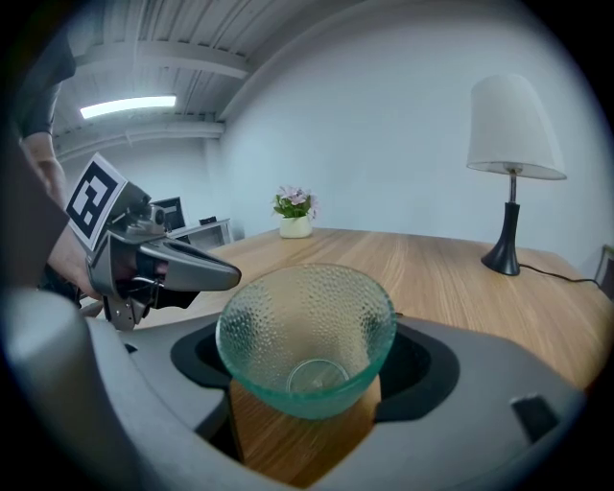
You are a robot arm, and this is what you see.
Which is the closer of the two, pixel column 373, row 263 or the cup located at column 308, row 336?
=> the cup located at column 308, row 336
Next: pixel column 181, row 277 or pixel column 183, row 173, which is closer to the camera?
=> pixel column 181, row 277
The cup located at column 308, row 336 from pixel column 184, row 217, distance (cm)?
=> 327.8 cm
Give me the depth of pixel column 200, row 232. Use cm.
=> 259.8 cm
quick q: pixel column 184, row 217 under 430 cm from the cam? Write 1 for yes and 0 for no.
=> 1
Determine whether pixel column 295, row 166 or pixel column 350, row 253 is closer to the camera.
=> pixel column 350, row 253
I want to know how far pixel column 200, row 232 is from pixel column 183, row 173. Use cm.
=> 122.6 cm
